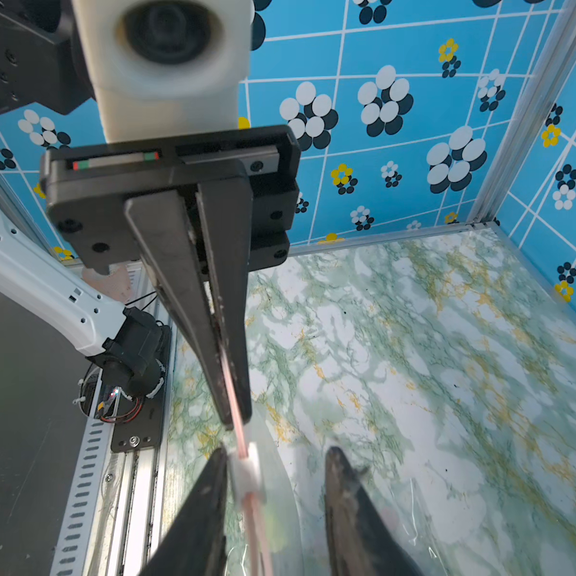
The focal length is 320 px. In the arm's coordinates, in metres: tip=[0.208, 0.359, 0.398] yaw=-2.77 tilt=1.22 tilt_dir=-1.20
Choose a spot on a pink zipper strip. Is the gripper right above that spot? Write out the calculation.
Pink zipper strip: pixel (234, 408)
Where the gripper would land: (271, 573)
Gap right in the picture ≈ -0.012 m
Gap up in the picture ≈ 0.015 m
Picture right, in the arm's axes = (cos(yaw), sin(yaw)) = (cos(-2.77), sin(-2.77)) = (-0.932, -0.363)
Picture up, in the arm's axes = (-sin(yaw), cos(yaw)) = (0.363, -0.932)
Move = gap right · picture right + gap up · picture up = -0.012 · (-0.932, -0.363) + 0.015 · (0.363, -0.932) = (0.017, -0.010) m
Target = tip + move = (0.208, 0.359) + (0.017, -0.010) = (0.225, 0.349) m
Distance to move = √(0.017² + (-0.010)²) = 0.01972 m
Lined up (within 0.02 m)? 0.01972 < 0.02, so yes
